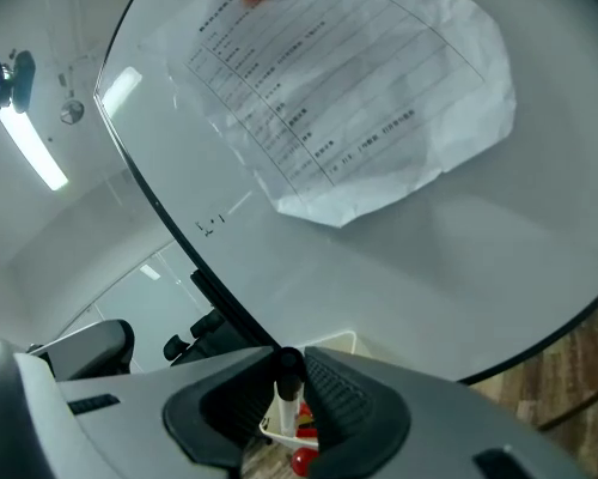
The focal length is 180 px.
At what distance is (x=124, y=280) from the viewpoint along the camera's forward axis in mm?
1752

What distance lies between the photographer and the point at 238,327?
0.735ft

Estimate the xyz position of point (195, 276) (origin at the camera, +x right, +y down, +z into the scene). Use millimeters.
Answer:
(-145, 49, 226)

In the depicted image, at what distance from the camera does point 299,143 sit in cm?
13.3

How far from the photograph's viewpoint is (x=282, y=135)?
0.445 feet

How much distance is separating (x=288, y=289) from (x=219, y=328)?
6.025 feet

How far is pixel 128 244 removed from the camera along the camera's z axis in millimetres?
1923

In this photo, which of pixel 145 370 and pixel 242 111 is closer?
pixel 242 111

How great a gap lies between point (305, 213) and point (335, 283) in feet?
0.227

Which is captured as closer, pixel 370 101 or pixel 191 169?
pixel 370 101

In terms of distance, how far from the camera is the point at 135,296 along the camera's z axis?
5.757 ft

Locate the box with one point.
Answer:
(274, 436)

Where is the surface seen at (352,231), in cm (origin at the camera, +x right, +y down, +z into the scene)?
(4.2, -0.6, 14.0)

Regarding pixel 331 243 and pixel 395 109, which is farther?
pixel 331 243

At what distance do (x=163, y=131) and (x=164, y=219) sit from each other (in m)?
0.123

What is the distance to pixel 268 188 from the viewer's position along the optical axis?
0.154 m

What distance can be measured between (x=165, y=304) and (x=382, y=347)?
2624 mm

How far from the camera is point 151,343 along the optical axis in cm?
163.1
